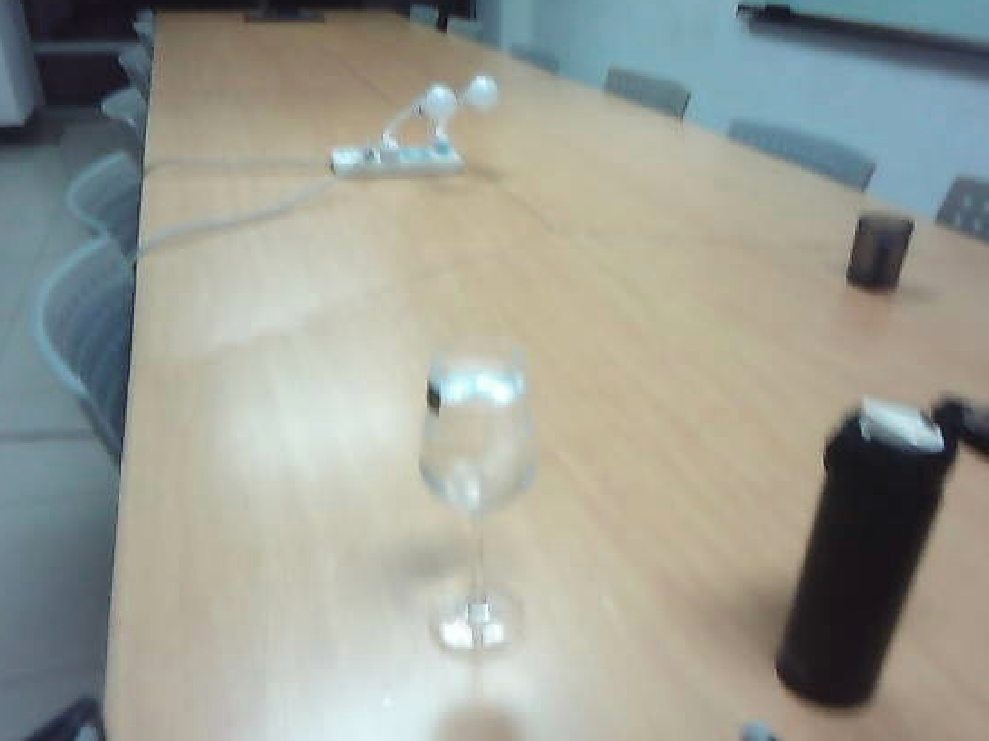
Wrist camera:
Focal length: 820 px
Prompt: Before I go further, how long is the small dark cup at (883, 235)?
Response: 10.3cm

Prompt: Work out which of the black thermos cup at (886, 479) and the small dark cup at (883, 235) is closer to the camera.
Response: The black thermos cup

